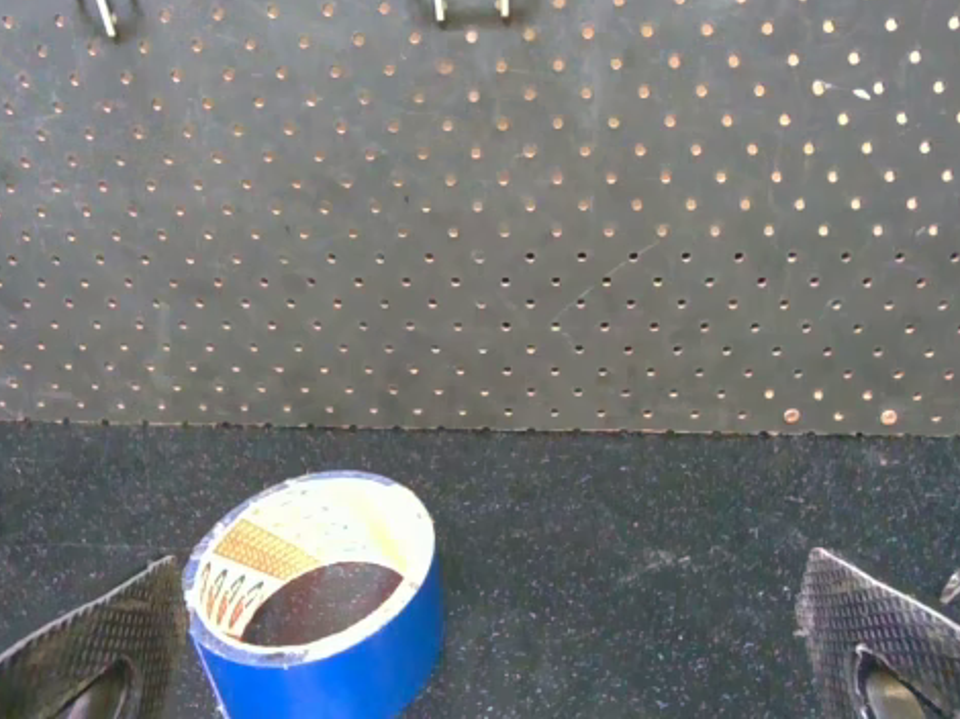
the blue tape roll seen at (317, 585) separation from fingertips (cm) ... 22.1
